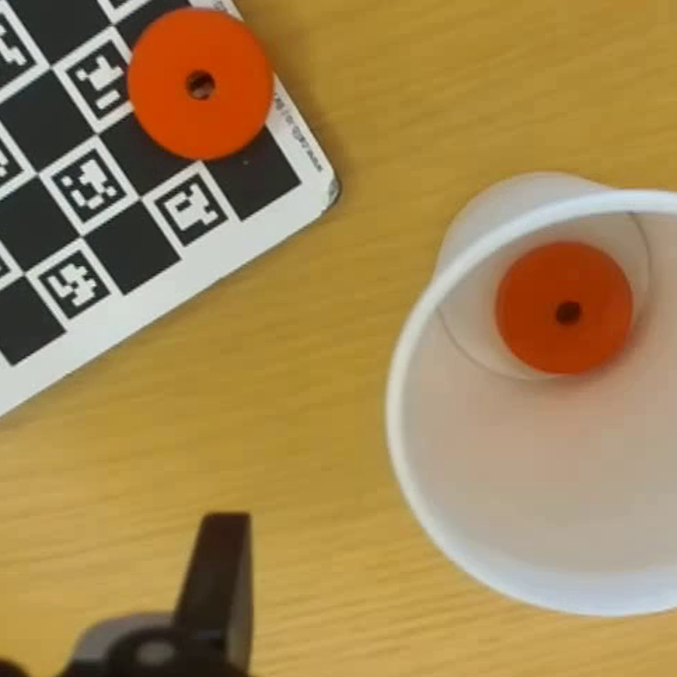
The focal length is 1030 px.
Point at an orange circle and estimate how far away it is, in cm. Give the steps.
Location: (198, 72)
Edge pixels: (200, 9), (200, 159)
Size in the image = 159 - 9 = 150 px
Actual size ≈ 3.6 cm
Distance from the camera = focal length · actual size / size in the image = 1030 · 3.6 / 150 = 24.7 cm
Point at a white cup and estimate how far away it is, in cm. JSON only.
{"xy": [616, 485], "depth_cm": 24.2}
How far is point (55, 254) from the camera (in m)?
0.286
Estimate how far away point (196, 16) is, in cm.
25.5
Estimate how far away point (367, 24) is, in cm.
27.1
